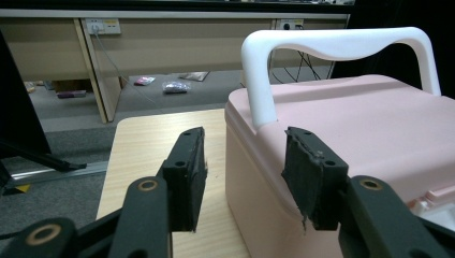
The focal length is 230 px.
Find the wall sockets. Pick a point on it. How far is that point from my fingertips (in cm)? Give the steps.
Where the fingertips would meet: pixel (247, 144), depth ≈ 11.4 cm
Wall sockets: pixel (106, 25), depth ≈ 129.4 cm
Forward = object depth - fingertip depth = 129.4 - 11.4 = 118.0 cm
Right of the fingertips ≈ -68.5 cm
Down from the fingertips ≈ -58.9 cm
Straight-line distance = √(forward² + right² + down²) = √(118.0² + (-68.5)² + (-58.9)²) = 148.6 cm
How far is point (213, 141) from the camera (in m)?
0.414
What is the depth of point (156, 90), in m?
2.126
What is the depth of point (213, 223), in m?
0.275
